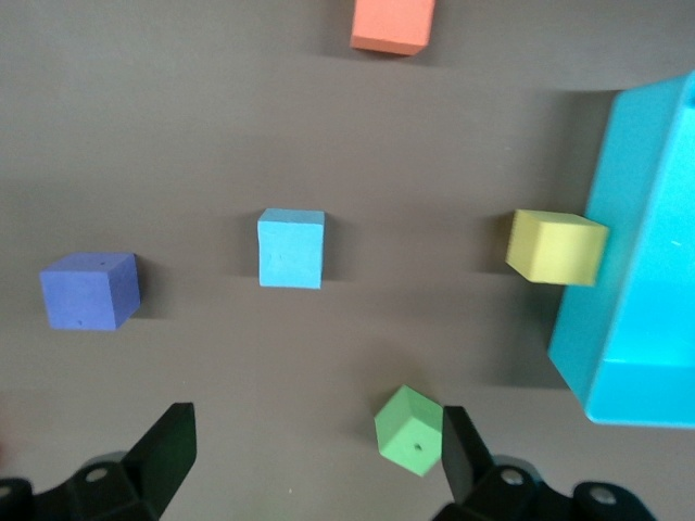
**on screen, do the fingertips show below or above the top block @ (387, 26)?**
below

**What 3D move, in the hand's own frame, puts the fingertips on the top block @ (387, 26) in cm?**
4.2cm to the right, 22.6cm up and 19.5cm forward

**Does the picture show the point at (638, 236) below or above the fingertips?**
above

